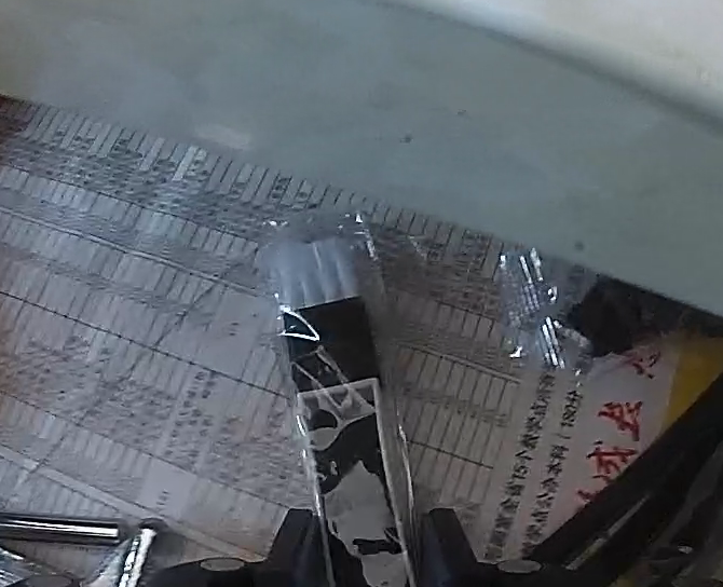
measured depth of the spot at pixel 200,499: 0.188 meters
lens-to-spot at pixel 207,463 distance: 0.191 meters
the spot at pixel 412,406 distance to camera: 0.196 meters
